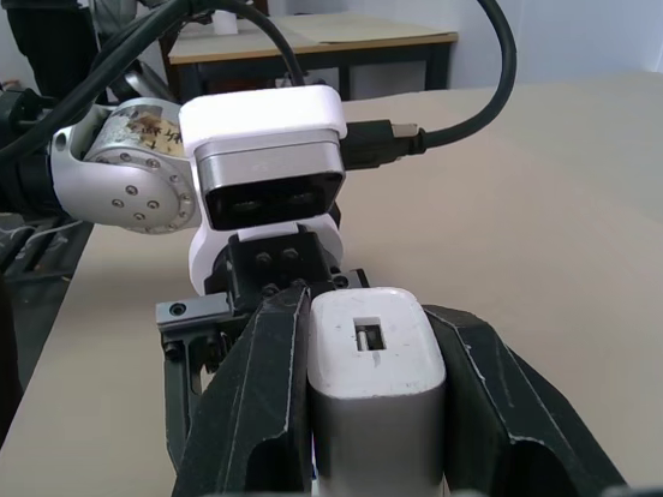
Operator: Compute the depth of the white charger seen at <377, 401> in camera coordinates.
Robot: ~3 inches
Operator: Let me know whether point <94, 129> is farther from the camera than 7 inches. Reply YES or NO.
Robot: YES
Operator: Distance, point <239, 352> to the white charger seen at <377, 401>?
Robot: ~1 inch
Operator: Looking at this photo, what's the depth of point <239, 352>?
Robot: ~3 inches
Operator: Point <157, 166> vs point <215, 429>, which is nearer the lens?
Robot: point <215, 429>
